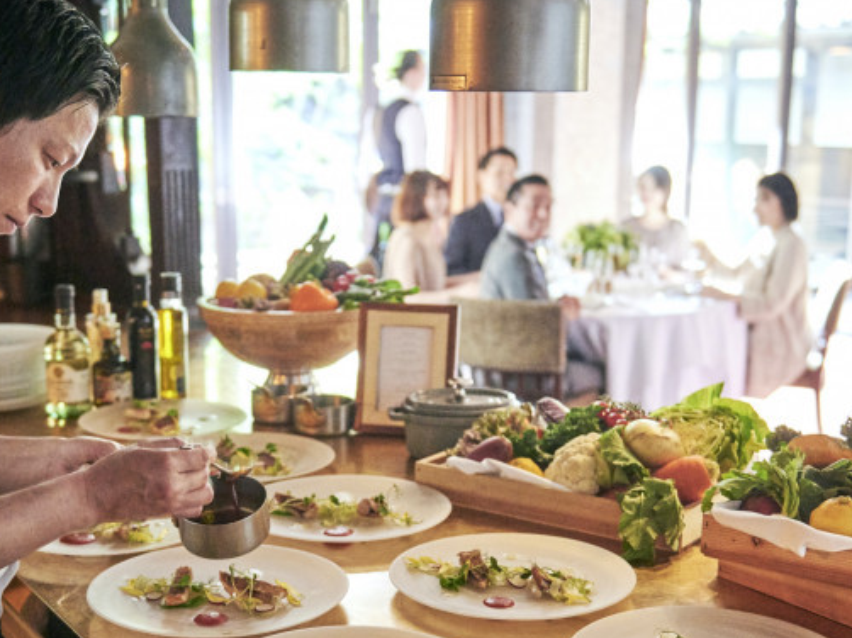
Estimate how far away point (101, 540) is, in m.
1.836
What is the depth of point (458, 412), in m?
2.266
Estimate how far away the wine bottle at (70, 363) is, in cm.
265.4
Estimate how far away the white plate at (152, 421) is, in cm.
256.1
